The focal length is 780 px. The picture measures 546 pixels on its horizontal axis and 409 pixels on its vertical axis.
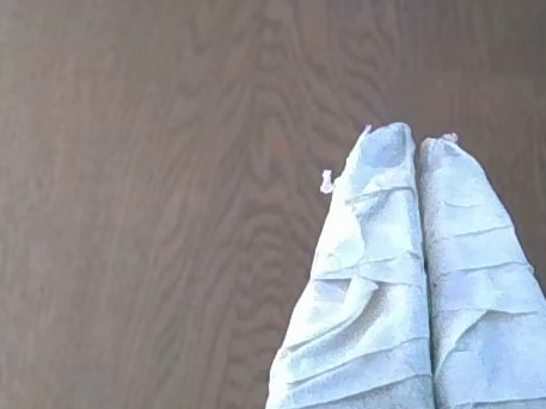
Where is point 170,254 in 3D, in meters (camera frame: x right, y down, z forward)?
(-0.089, 0.044, 0.700)

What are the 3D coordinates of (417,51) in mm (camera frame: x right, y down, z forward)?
(134, -140, 700)

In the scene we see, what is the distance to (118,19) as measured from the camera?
0.735 metres

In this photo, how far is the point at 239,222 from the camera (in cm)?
69.7

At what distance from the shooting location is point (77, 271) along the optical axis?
707 millimetres

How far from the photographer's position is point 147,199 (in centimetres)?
70.9

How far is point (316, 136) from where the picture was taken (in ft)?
2.296

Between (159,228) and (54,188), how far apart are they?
104mm

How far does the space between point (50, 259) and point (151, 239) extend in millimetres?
92

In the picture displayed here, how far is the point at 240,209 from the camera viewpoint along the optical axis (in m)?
0.699

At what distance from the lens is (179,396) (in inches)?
26.84

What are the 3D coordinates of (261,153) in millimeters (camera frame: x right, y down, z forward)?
(-9, -47, 703)

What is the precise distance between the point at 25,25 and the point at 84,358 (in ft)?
1.033

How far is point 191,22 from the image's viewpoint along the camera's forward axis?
0.727 metres

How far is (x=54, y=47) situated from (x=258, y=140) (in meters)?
0.213

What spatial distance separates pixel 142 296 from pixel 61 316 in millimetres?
74

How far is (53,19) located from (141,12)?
0.276 feet

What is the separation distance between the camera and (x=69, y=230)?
2.340 ft
